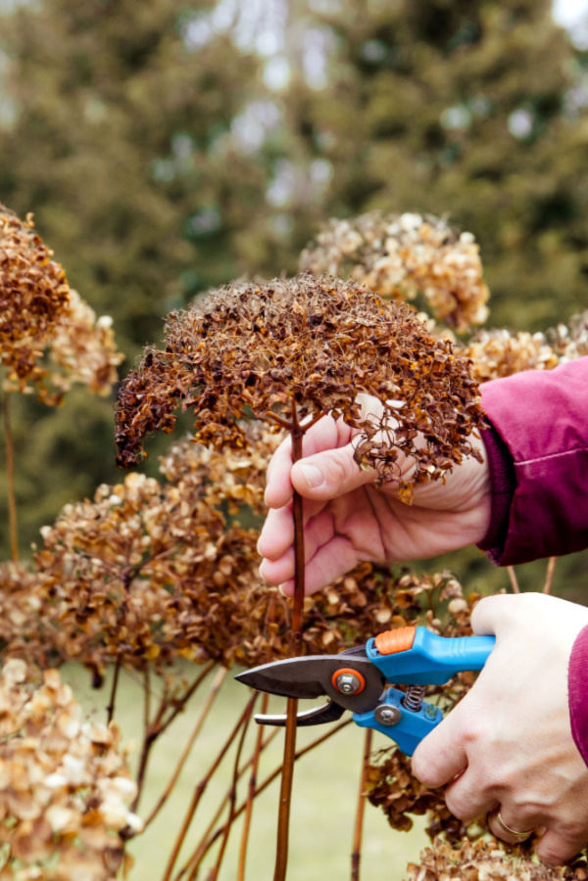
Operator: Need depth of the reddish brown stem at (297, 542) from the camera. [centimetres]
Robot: Roughly 60.6 cm from the viewpoint.
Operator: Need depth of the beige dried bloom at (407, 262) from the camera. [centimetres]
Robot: Roughly 89.2 cm from the viewpoint.
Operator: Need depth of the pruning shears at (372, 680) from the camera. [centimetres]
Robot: Roughly 66.5 cm from the viewpoint.
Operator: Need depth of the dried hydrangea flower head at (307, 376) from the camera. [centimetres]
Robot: Roughly 56.2 cm from the viewpoint.
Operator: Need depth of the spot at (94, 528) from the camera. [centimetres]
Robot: Roughly 75.4 cm from the viewpoint.
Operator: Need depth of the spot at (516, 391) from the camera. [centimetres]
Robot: Roughly 73.3 cm from the viewpoint.
